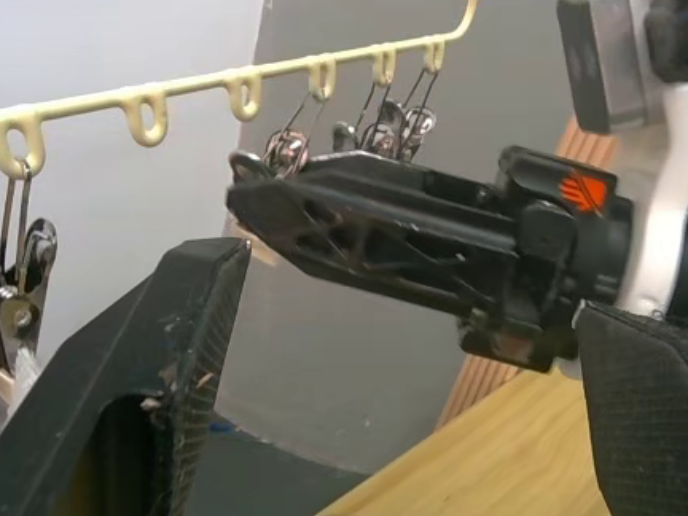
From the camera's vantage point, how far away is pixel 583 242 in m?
0.16

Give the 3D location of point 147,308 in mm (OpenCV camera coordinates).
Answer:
(-23, 6, 75)

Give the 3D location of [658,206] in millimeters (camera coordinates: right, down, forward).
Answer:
(82, -13, 160)

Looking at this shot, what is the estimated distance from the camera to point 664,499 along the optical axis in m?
0.07

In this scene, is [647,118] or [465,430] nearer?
[647,118]

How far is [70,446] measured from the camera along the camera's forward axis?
6.2 cm

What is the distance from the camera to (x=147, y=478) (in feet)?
0.22

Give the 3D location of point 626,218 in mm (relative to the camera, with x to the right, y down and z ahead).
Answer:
(75, -10, 162)

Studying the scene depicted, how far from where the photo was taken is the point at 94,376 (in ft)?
0.22

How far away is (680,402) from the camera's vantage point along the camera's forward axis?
73mm

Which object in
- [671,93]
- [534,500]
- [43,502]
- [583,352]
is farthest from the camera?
[534,500]

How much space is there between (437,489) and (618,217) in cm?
31.5

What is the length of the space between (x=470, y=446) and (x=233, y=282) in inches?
16.38

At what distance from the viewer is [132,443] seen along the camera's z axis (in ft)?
0.22

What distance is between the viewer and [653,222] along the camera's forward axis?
159mm

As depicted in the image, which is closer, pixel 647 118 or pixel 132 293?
pixel 132 293

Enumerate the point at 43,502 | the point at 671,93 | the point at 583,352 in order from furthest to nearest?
the point at 671,93
the point at 583,352
the point at 43,502

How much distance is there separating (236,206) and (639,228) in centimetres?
10.3

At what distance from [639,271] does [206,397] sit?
0.402ft

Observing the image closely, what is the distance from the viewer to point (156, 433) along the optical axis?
0.07m

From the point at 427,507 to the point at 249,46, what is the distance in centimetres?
75.7

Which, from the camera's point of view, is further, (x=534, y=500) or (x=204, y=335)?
(x=534, y=500)

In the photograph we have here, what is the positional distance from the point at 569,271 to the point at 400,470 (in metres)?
0.32
